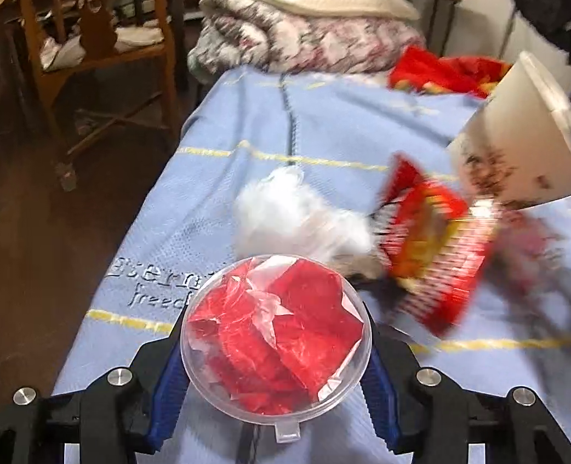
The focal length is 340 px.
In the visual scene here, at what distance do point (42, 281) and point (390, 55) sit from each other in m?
1.290

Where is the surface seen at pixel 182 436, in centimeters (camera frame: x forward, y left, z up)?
(12.0, 4.3, -8.7)

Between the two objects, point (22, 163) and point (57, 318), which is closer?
point (57, 318)

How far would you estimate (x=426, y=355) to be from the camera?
157mm

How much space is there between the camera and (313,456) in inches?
4.70

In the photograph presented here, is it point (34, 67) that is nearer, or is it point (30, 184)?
point (34, 67)

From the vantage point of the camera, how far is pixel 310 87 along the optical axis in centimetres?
36.9

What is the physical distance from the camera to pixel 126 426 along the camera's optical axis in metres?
0.061

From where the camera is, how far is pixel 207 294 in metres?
0.106

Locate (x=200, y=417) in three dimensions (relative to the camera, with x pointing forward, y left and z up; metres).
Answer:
(0.127, 0.036, -0.080)

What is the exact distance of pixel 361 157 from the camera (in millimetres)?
277

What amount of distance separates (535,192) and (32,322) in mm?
916

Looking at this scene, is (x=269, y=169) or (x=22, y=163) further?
(x=22, y=163)

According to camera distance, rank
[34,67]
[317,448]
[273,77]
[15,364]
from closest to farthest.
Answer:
[317,448]
[273,77]
[15,364]
[34,67]

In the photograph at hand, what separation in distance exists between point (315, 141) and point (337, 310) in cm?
21.6

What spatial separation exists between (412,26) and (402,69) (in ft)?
1.203

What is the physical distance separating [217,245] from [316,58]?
0.838m

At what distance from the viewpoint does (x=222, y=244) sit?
0.651 feet

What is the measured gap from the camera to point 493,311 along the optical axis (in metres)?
0.176

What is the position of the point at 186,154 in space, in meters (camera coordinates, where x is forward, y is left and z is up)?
(0.262, 0.081, 0.062)

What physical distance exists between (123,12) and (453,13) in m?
2.520

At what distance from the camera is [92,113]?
114.2 cm

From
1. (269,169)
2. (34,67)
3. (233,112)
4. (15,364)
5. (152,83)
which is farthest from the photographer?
(152,83)
